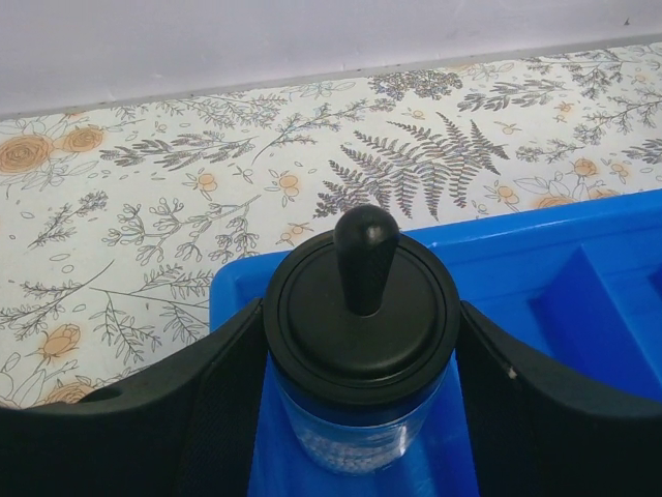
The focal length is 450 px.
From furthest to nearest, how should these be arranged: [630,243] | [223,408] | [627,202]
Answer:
[630,243] → [627,202] → [223,408]

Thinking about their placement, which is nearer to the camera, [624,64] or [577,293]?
[577,293]

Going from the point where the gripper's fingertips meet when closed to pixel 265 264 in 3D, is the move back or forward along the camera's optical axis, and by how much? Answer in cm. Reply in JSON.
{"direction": "forward", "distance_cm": 3.4}

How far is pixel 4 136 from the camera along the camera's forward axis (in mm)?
352

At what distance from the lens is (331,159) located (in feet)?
1.089

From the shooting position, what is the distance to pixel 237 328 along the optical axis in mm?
117

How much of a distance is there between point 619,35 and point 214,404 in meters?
0.535

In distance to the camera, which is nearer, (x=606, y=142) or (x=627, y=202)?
(x=627, y=202)

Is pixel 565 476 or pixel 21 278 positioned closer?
pixel 565 476

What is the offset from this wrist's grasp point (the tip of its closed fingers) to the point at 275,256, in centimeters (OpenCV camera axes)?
(-3.4, -1.7, 3.7)

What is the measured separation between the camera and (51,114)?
36.8cm

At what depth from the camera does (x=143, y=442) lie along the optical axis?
0.210 ft

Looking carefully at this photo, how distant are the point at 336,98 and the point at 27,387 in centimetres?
28.5

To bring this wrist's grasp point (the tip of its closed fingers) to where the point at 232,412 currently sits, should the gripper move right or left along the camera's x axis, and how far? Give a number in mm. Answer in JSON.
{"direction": "left", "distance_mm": 34}

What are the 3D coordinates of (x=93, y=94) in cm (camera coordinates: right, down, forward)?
(-19.4, -12.6, 38.3)

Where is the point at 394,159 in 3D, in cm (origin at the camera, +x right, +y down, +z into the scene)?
(4.8, -6.6, 33.1)

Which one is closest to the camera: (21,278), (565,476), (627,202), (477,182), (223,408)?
(565,476)

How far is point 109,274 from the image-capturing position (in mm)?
281

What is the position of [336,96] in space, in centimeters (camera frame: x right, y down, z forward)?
(0.6, -12.6, 37.3)

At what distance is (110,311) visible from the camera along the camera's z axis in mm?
268

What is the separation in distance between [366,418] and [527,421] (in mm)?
48

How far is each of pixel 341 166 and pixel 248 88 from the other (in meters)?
0.122

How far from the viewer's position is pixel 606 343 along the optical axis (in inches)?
7.86

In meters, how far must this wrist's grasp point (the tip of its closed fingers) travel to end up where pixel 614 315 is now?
0.126

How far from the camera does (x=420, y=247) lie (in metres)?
0.130

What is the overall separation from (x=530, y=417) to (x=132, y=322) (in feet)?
0.783

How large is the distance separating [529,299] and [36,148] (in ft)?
1.176
